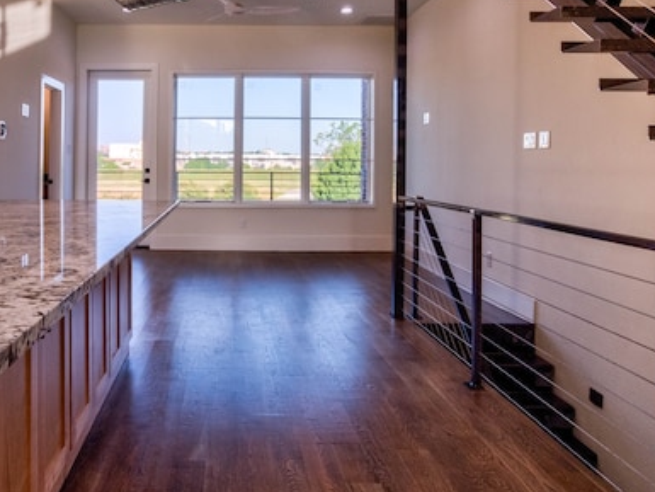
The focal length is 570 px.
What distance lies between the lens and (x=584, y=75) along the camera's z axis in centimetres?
374

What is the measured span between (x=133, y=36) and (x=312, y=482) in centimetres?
664

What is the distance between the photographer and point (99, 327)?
8.16 ft

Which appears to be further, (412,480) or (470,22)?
(470,22)

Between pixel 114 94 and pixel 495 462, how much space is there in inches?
264

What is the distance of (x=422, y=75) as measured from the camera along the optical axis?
6604mm

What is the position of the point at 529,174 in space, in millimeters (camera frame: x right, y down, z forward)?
(1558, -565, 4493)

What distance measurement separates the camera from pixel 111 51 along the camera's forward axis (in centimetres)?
715

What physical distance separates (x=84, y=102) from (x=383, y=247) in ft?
14.5

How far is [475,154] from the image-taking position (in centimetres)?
540

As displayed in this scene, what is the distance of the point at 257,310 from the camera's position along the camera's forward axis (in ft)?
14.8

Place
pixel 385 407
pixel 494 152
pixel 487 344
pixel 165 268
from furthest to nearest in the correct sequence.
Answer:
pixel 165 268
pixel 494 152
pixel 487 344
pixel 385 407

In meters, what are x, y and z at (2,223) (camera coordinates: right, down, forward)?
(-1.19, -0.08, 2.02)

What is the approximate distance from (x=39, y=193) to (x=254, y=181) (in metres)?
2.64

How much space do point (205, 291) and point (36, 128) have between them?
107 inches

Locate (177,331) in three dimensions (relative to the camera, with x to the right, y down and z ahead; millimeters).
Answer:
(-1025, 570, 3912)

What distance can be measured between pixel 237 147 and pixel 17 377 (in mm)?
6320

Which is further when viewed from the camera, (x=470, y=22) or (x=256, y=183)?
(x=256, y=183)

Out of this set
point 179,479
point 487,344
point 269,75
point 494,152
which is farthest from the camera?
point 269,75

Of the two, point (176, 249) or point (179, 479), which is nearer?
point (179, 479)

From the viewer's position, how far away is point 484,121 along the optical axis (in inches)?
205

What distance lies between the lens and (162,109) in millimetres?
7288

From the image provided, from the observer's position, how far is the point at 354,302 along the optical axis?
4889mm
